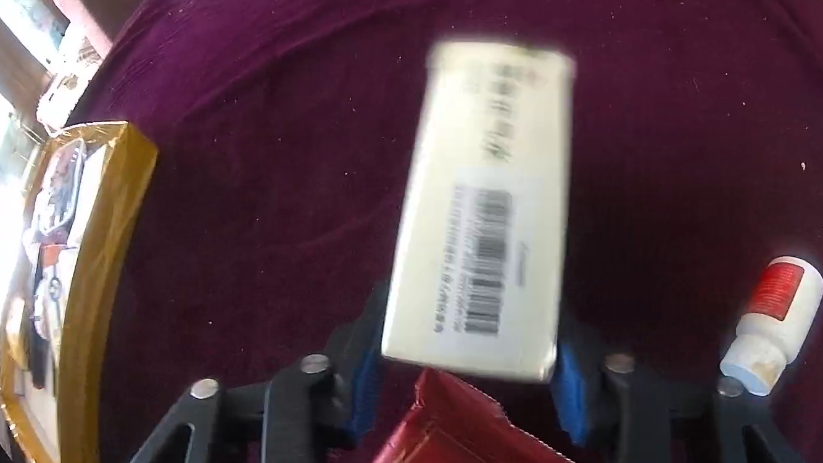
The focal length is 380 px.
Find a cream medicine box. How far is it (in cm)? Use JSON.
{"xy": [482, 233], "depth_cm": 9.8}
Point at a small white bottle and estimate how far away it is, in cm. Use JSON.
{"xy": [780, 310], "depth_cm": 10.7}
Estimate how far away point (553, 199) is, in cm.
10.1
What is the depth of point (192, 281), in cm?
17.5
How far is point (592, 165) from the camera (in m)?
0.17
